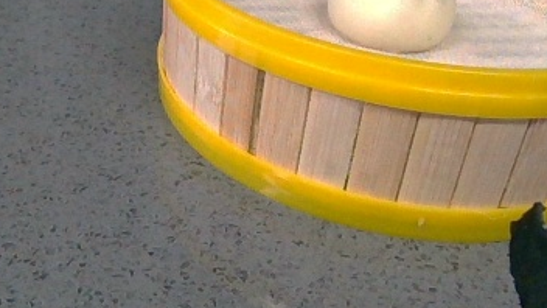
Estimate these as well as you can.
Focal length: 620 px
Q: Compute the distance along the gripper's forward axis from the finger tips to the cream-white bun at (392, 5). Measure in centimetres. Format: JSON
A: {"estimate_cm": 17.8}
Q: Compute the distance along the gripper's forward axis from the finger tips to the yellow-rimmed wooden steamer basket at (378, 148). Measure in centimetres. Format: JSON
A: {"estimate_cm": 9.2}
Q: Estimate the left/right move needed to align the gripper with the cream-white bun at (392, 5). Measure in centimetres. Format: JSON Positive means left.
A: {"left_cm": -7.9}
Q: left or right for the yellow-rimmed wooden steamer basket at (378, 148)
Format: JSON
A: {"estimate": "right"}
